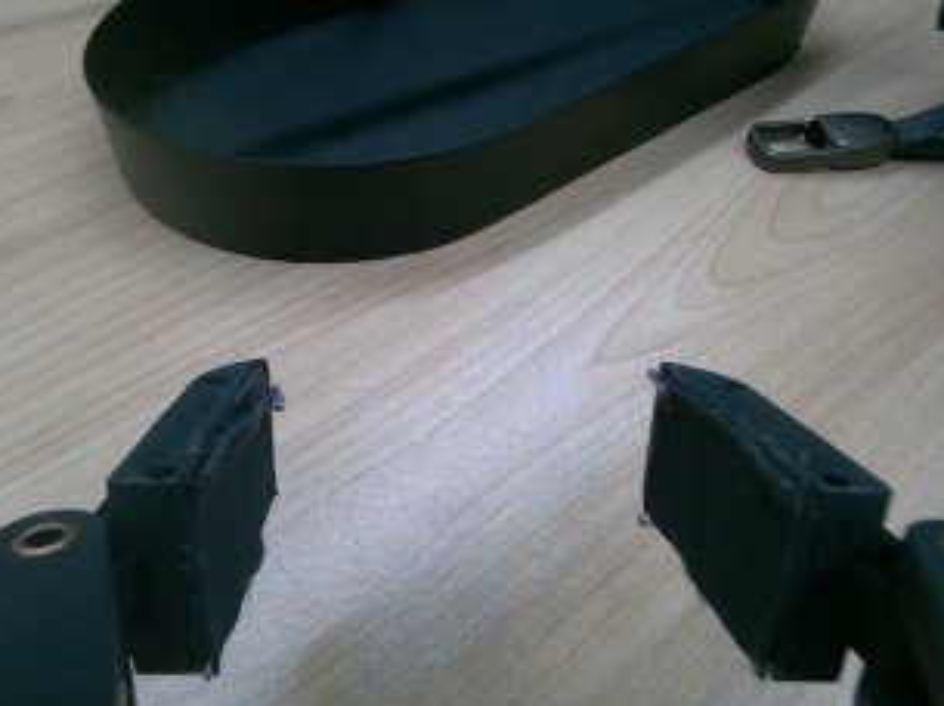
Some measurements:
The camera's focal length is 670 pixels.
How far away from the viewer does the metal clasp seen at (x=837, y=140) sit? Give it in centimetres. It's 20.7 centimetres away.
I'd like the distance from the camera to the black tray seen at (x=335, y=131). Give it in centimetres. Roughly 22.5 centimetres.
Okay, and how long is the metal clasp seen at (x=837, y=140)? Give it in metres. Estimated 0.043 metres.
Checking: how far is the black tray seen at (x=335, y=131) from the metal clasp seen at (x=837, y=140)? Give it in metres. Looks like 0.159 metres.
